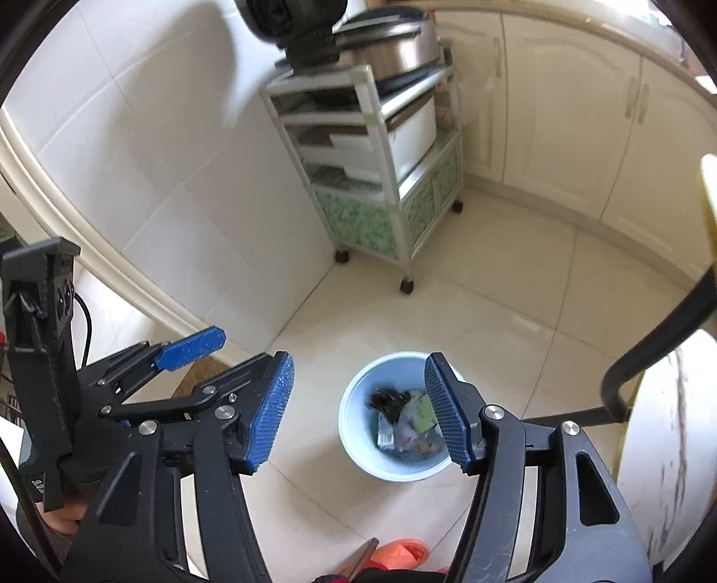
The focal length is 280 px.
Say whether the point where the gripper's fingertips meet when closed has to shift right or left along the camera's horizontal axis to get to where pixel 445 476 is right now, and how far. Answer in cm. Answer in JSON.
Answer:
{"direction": "right", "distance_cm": 23.0}

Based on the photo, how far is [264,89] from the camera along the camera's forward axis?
1.686 ft

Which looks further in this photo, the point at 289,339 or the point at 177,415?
the point at 289,339

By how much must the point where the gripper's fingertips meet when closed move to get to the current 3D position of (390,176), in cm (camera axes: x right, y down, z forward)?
(7.6, -29.5, 46.1)

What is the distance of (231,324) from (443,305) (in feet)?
2.145

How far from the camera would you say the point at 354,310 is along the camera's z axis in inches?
36.08

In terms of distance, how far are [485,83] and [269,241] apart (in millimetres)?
855

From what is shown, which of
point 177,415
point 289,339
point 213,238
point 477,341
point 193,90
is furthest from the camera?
point 289,339

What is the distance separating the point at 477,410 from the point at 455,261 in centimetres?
91.7

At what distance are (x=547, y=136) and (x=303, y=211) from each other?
0.862 metres

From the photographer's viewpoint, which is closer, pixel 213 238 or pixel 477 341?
pixel 213 238

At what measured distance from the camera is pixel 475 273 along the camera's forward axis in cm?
88.2

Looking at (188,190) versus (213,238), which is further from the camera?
(213,238)

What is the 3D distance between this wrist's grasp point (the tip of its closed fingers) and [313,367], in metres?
0.746

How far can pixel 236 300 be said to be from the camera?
0.752 meters

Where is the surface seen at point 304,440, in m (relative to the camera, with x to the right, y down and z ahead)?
(-0.149, 0.434, 0.714)

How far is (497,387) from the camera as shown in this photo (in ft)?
2.206

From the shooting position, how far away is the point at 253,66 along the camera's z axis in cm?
46.7

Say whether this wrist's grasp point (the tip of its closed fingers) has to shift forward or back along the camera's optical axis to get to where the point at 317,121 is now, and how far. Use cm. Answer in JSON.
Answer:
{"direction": "forward", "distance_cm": 40.8}

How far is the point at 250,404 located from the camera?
7.8 cm

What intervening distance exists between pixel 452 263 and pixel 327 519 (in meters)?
0.901

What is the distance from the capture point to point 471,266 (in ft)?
2.958

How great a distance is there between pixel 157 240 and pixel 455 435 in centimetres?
65.2

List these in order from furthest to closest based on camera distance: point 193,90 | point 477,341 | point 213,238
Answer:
1. point 477,341
2. point 213,238
3. point 193,90

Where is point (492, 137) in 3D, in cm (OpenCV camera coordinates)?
(48.7, -54.9, 79.7)

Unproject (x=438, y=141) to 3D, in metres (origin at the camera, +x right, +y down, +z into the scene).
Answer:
(0.262, -0.476, 0.766)

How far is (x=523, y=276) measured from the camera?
828 mm
